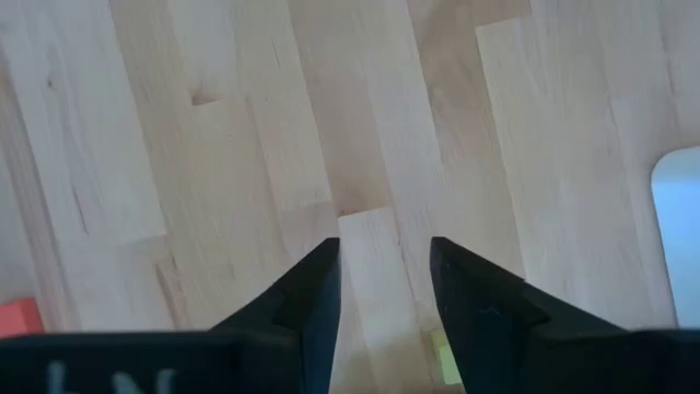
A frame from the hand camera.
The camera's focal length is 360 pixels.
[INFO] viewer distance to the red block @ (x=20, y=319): 0.291 m
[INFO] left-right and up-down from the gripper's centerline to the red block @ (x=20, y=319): 0.281 m left; 0.141 m down
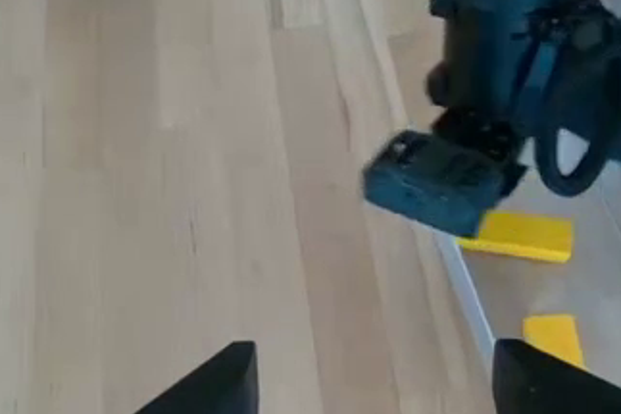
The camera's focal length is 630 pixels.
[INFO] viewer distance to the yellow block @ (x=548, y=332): 0.387 m
